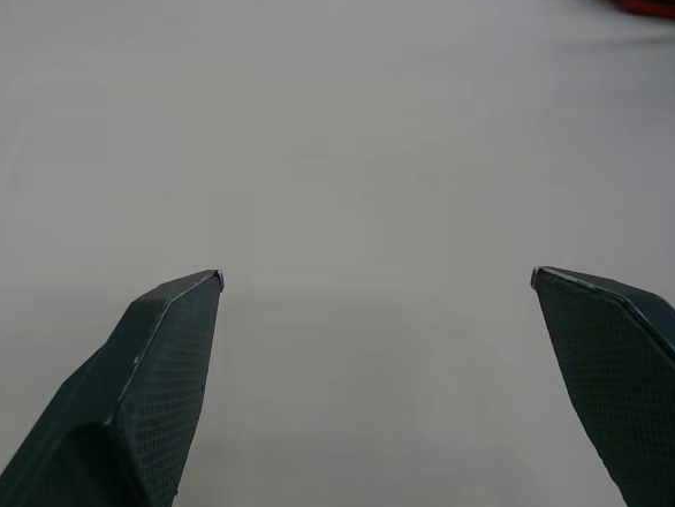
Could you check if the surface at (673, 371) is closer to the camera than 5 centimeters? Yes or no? no
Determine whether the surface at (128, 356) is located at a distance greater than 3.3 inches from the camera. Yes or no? no
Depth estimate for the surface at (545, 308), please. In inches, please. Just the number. 3.8
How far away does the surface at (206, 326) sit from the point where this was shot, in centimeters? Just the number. 9.1
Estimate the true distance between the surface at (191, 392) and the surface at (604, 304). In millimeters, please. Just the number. 72
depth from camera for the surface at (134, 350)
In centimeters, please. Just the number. 6.3
